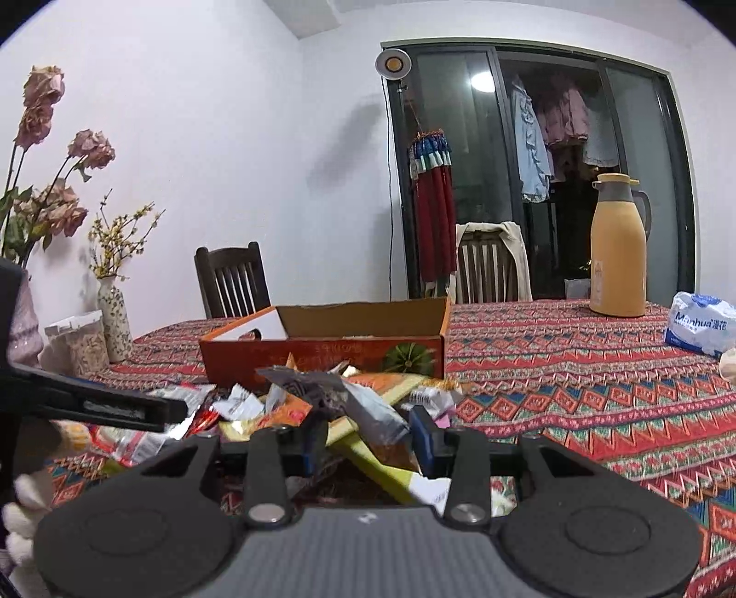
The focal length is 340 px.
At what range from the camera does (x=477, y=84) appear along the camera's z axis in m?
1.79

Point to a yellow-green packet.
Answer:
(382, 465)

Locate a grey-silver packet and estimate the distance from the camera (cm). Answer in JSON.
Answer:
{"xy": [350, 400], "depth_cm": 11.9}

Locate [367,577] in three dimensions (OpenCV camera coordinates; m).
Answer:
(0.000, 0.036, 0.041)

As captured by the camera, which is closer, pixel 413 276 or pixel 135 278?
pixel 135 278

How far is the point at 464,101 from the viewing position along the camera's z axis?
186.0cm

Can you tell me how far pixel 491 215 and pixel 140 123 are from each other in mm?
1989

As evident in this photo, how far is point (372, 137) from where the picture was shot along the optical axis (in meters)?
1.91

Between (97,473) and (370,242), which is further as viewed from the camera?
(370,242)

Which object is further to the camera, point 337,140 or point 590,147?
point 590,147

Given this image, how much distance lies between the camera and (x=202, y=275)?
42.26 inches

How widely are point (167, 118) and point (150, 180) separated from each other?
0.819 feet

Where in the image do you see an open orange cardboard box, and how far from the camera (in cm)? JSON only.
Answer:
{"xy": [322, 359], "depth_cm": 38.2}

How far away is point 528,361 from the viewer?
436mm

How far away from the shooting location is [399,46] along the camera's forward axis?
171.4 cm

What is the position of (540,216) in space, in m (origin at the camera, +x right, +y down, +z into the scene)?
(1.715, -1.162, 2.992)

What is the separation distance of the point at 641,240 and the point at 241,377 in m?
0.79

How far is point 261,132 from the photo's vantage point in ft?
4.78

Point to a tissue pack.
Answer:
[699,322]

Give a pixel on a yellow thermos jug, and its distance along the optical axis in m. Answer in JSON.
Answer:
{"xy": [617, 258], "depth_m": 0.564}

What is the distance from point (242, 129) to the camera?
1.28 m

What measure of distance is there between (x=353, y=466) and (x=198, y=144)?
126.3 centimetres
